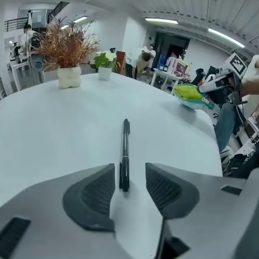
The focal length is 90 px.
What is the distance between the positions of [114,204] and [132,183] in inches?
1.49

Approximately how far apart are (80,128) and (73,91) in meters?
0.198

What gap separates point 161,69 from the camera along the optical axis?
1499 mm

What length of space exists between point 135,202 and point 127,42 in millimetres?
3986

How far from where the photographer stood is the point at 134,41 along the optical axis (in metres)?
2.607

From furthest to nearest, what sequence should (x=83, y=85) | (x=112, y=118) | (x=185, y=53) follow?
1. (x=185, y=53)
2. (x=83, y=85)
3. (x=112, y=118)

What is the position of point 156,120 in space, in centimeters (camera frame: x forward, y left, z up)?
(24.9, -7.6, 2.3)

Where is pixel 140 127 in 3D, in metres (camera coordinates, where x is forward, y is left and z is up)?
(0.215, -0.026, 0.004)

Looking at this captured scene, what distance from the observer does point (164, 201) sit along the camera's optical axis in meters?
0.080

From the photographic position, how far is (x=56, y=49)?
6.62 inches

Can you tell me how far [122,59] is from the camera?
2656mm

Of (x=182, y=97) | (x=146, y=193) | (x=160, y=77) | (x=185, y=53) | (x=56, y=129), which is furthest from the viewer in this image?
(x=185, y=53)

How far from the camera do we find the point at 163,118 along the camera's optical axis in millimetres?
267

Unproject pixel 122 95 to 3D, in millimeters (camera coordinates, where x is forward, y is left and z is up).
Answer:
(324, 27, 126)

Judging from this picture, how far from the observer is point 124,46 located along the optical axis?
2462mm

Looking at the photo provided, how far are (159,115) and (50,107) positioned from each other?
32.2 cm

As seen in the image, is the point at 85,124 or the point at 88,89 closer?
the point at 85,124

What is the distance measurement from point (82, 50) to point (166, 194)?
1.343 ft

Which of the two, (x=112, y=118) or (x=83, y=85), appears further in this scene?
(x=83, y=85)

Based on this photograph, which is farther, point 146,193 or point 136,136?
point 136,136

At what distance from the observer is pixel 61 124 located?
0.167 m

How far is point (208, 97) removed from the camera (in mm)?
236

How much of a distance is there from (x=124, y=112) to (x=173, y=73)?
1.848 metres
